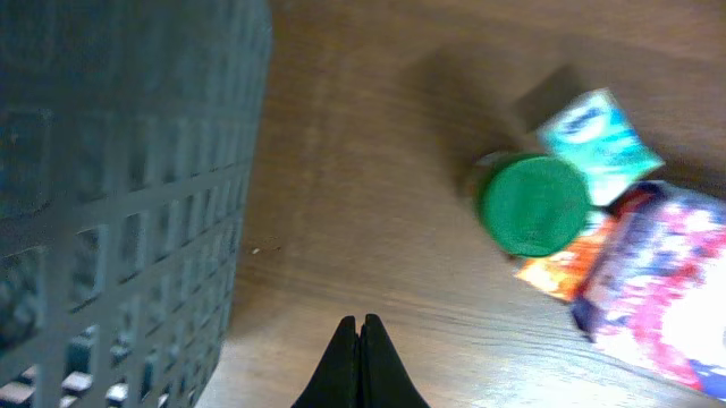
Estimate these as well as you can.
- Measuring in pixels up from the bottom edge of the photo, is the green lid seen at (533, 209) at a lesser height than the mint-green packet seen at (588, 135)?
- yes
- Reading the photo left to right like a line of English text, do you come to the mint-green packet seen at (588, 135) before or after the photo's centre?
- after
